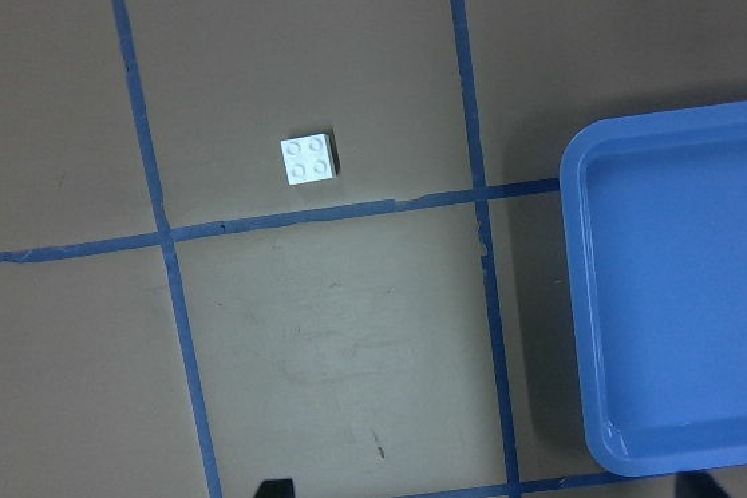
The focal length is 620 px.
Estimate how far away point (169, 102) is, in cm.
45.6
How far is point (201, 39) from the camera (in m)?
0.449
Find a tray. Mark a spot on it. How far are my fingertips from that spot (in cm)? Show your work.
Where the fingertips would meet: pixel (480, 488), depth ≈ 16.0 cm
Tray: pixel (712, 216), depth ≈ 46.5 cm
Ahead = object depth − fingertip depth = 46.5 − 16.0 = 30.5 cm
Right of the fingertips ≈ 19.8 cm
Down from the fingertips ≈ -9.5 cm
Total distance = √(ahead² + right² + down²) = √(30.5² + 19.8² + (-9.5)²) = 37.6 cm
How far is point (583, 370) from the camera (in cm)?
45.8
